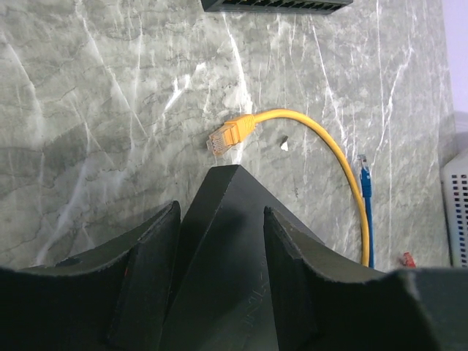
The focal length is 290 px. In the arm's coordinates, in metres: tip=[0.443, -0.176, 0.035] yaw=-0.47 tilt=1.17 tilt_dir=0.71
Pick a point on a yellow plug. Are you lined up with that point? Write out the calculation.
Yellow plug: at (236, 129)
Going straight down, the gripper lands at: (221, 211)
Offset right in the picture ≈ 0.016 m
Offset up in the picture ≈ 0.048 m
Picture right, in the arm's axes = (cos(yaw), sin(yaw)) = (cos(-0.47), sin(-0.47)) = (0.892, -0.453)
Picture up, in the arm's axes = (-sin(yaw), cos(yaw)) = (0.453, 0.892)
Move = offset right * picture right + offset up * picture up = 0.016 * (0.892, -0.453) + 0.048 * (0.453, 0.892) = (0.036, 0.036) m
Goal = tip + move = (0.443, -0.176) + (0.036, 0.036) = (0.479, -0.140) m
Length of the move = sqrt(0.036^2 + 0.036^2) = 0.051 m
Lined up (within 0.02 m)? 0.051 >= 0.02, so no
